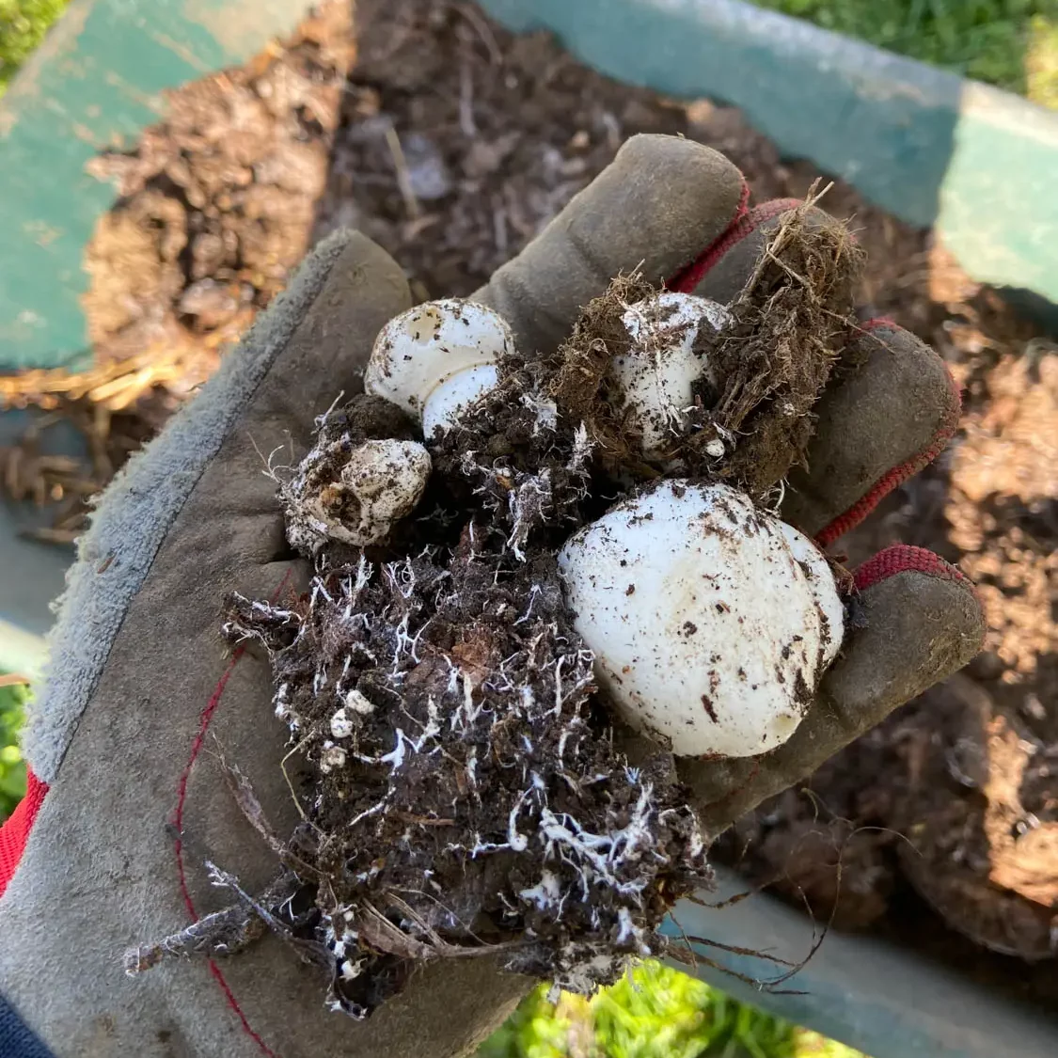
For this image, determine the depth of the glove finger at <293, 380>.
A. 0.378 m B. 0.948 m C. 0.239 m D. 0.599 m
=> C. 0.239 m
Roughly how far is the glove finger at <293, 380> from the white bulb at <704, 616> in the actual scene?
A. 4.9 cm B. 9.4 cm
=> B. 9.4 cm
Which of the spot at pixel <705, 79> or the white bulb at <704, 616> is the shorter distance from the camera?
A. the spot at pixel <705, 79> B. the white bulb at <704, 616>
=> B. the white bulb at <704, 616>
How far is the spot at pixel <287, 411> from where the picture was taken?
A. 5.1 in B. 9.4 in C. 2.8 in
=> B. 9.4 in
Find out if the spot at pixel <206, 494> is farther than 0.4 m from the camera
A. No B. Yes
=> A. No
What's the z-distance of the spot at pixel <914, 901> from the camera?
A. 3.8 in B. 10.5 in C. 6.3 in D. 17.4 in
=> B. 10.5 in
